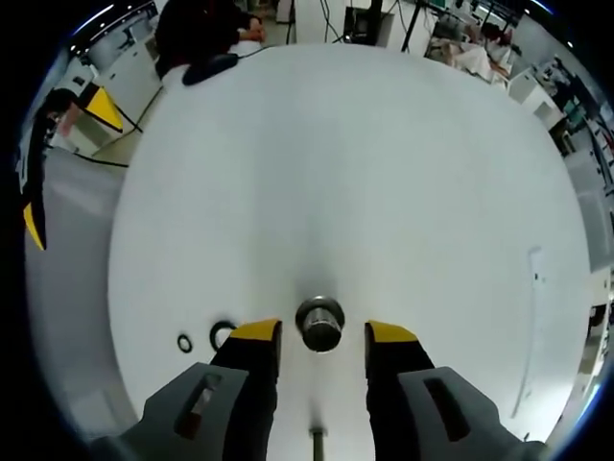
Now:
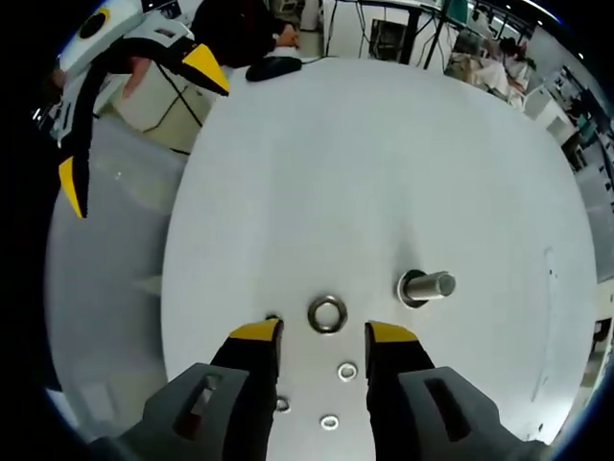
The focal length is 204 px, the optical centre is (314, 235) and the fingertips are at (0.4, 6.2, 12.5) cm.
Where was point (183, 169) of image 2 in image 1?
[122, 184]
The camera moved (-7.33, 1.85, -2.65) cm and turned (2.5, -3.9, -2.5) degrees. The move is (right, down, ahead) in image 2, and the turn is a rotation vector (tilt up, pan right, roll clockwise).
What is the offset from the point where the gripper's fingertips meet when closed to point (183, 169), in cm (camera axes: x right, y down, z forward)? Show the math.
Match in image 1: (122, 184)
Lens distortion: too large to triangulate
Estimated depth ≈ 23.6 cm
Right of the camera ≈ -18.5 cm
Down from the camera ≈ -9.3 cm
From the fingertips = (right, down, depth) − fingertips = (-18.5, -9.3, 23.6) − (0.4, 6.2, 12.5) = (-18.9, -15.5, 11.1) cm
If I closed now, would that point be between the fingertips? no
